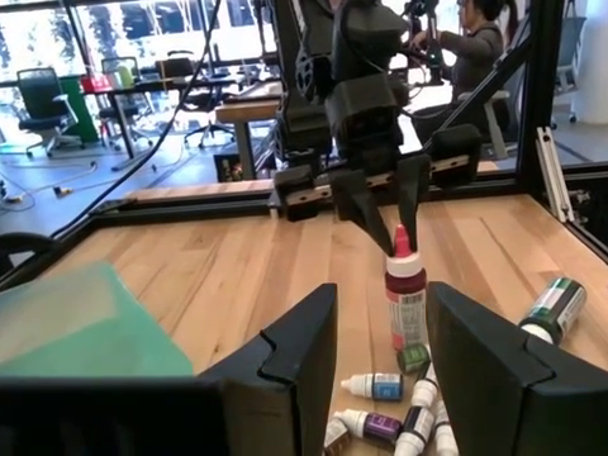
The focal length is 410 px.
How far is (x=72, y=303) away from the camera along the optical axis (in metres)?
0.457

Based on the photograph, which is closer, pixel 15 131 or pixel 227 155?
pixel 227 155

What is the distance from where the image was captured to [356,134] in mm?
350

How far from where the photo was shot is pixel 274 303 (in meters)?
0.456

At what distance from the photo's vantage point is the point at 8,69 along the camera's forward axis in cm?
458.7

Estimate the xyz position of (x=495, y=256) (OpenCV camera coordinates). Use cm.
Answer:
(23.4, 3.5, 47.8)

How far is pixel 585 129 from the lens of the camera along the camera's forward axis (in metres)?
3.633

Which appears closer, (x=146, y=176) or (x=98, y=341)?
(x=98, y=341)

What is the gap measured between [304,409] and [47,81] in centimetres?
556.3

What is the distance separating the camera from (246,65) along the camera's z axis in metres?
3.963

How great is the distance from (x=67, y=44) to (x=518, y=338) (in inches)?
211.26

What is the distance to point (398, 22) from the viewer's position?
13.53 inches

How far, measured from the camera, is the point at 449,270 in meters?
0.464

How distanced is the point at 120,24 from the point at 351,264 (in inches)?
181.84

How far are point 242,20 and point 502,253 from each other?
13.260ft

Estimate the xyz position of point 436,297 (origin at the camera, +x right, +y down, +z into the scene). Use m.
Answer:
(0.031, 0.016, 0.094)

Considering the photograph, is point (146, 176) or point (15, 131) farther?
point (15, 131)

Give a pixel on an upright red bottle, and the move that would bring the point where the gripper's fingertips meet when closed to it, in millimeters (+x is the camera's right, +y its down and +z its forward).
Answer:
[404,298], offset (59, 36, 214)
